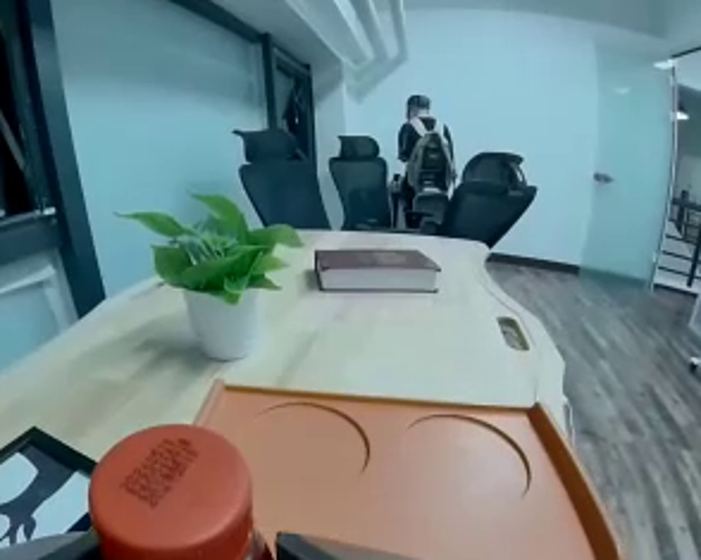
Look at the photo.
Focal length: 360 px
<question>The small bottle at (177, 539): more than 30 mm from the lens or not? (Y/N)</question>
<answer>Y</answer>
<question>The book at (380, 263): more than 2000 mm from the lens or not? (Y/N)</question>
<answer>N</answer>
<question>The point at (118, 525): more than 100 mm from the lens or not? (Y/N)</question>
<answer>N</answer>
